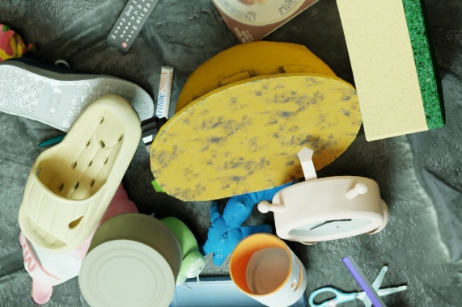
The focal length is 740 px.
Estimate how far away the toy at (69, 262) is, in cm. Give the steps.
Opposite edges: (31, 295), (132, 202)
Real size across the line of sight ≈ 20.1 cm
Size in pixels = √((132 - 31)² + (295 - 202)²) = 137 px
Depth = focal length × real size / size in pixels = 740 × 20.1 / 137 = 108.6 cm
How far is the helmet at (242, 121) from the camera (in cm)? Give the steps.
Opposite edges: (160, 127), (361, 126)
Real size across the line of sight ≈ 24.5 cm
Size in pixels = √((361 - 160)² + (127 - 126)²) = 201 px
Depth = focal length × real size / size in pixels = 740 × 24.5 / 201 = 90.2 cm
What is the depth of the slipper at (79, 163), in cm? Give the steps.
Opposite edges: (118, 95), (38, 246)
Real size across the line of sight ≈ 22.2 cm
Size in pixels = √((118 - 38)² + (246 - 95)²) = 171 px
Depth = focal length × real size / size in pixels = 740 × 22.2 / 171 = 96.1 cm
